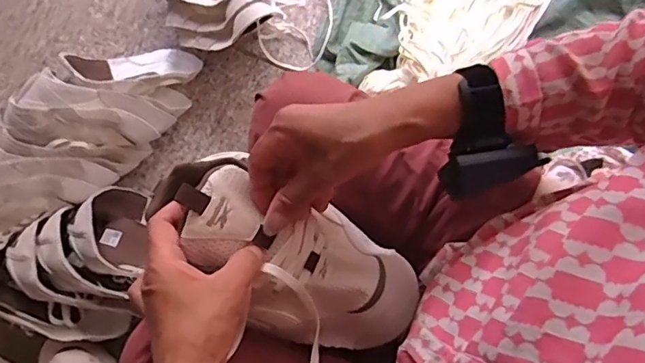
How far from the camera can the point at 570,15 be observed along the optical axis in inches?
37.89

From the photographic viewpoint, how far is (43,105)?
0.760 meters

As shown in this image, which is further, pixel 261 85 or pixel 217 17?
pixel 261 85

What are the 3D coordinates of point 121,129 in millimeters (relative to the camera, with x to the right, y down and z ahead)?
(-309, -80, 800)

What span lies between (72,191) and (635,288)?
0.771 meters

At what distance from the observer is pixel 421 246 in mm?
473

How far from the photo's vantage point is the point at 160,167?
2.950 ft

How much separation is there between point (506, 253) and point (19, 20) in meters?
0.981

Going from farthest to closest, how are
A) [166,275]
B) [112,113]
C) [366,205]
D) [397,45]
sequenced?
[397,45]
[112,113]
[366,205]
[166,275]

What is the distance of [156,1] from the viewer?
976 mm

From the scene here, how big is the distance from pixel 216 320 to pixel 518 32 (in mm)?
792

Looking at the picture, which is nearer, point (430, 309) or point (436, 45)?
point (430, 309)

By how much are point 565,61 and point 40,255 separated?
0.724 m

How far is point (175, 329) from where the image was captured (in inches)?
13.15

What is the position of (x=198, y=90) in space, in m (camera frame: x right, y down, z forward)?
(-0.224, -0.165, 0.937)

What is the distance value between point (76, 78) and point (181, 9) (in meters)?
0.196

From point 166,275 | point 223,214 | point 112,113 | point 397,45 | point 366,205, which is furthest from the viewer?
point 397,45

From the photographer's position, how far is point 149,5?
97.9 cm

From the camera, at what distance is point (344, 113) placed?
37.0 centimetres

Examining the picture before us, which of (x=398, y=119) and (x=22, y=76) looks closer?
(x=398, y=119)

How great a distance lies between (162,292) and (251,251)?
73 mm

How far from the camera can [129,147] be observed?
0.820 meters

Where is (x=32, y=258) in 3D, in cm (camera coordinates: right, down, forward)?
(-41.2, 10.9, 74.8)
